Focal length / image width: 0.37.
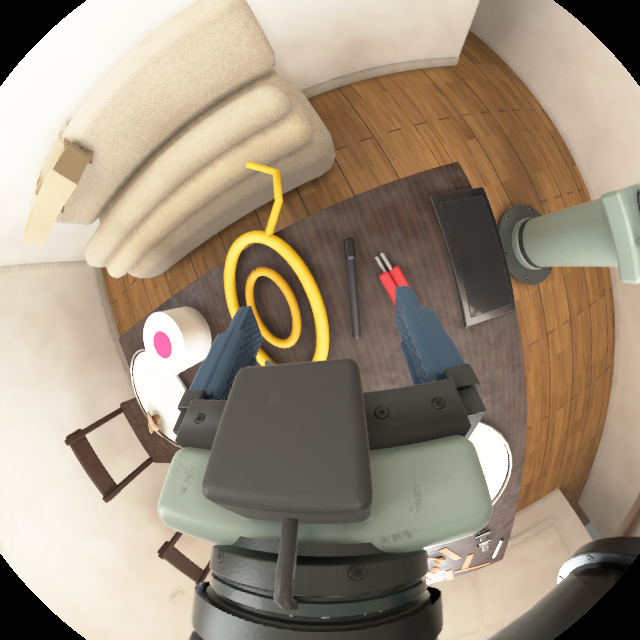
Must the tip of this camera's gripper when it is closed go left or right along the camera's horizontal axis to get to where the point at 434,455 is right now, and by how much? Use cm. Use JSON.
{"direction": "right", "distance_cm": 2.6}

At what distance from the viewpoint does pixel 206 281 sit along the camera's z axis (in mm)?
522

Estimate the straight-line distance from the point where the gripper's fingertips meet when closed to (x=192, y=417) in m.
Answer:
0.106

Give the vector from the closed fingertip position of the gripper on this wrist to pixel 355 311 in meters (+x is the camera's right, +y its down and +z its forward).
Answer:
(0.066, -0.012, 0.301)

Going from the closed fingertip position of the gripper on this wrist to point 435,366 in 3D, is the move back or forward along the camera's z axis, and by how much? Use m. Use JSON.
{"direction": "back", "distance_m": 0.071}

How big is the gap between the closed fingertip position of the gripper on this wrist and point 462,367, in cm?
9.7

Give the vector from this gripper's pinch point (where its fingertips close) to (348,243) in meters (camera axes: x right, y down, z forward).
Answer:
(0.051, -0.141, 0.277)

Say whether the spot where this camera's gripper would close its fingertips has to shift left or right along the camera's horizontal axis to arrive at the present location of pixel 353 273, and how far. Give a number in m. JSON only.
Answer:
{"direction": "right", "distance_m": 0.061}

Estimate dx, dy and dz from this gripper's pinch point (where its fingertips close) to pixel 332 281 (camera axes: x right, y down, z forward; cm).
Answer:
(2.2, -7.2, 31.3)

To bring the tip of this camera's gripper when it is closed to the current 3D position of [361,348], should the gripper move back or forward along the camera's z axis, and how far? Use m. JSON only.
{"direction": "forward", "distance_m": 0.326}

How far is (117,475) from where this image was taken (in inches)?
42.41

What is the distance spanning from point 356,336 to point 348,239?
7.45 inches

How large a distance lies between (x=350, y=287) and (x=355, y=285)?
0.034 ft

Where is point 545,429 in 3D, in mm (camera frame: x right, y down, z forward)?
(1767, 858, 1127)

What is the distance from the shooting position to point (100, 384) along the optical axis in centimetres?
130.1

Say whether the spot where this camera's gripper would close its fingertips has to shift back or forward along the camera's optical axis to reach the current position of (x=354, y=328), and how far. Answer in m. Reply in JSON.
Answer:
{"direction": "forward", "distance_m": 0.306}

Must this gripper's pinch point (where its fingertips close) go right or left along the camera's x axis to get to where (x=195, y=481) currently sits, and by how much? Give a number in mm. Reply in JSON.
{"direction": "left", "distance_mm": 39}

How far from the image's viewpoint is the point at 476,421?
6.8 cm

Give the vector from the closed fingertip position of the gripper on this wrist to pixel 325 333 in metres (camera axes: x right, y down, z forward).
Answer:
(0.008, 0.031, 0.311)
